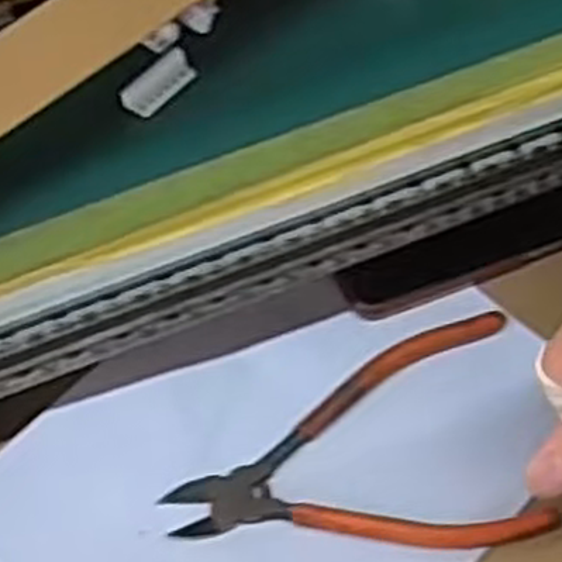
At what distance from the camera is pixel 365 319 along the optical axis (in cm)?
46.7

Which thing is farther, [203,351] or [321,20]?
[203,351]

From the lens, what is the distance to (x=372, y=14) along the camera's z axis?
1.344 feet

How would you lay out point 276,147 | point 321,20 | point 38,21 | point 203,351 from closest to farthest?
point 38,21, point 276,147, point 321,20, point 203,351

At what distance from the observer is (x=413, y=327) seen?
463 millimetres

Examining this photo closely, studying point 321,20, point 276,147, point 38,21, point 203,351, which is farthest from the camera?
point 203,351

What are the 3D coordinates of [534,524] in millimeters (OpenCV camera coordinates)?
(100, 96, 425)

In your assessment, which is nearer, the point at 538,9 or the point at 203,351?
the point at 538,9

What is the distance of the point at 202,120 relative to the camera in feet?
1.280

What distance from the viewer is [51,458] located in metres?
0.423

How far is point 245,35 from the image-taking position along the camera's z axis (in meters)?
0.403

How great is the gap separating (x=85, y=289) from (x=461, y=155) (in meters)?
0.141

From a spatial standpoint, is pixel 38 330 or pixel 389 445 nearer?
pixel 38 330

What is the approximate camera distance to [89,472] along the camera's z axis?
423 mm

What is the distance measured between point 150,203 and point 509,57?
5.50 inches

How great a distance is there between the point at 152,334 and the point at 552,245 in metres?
0.191

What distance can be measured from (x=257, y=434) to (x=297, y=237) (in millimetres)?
101

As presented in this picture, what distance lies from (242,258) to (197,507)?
11.1 cm

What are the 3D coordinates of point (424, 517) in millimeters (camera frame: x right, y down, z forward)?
(57, 94, 427)

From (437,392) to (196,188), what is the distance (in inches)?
5.80

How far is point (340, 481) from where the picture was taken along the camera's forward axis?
432 millimetres

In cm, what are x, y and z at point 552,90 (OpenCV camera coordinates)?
(9.8, -6.8, 39.6)

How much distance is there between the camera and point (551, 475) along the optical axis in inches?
13.72
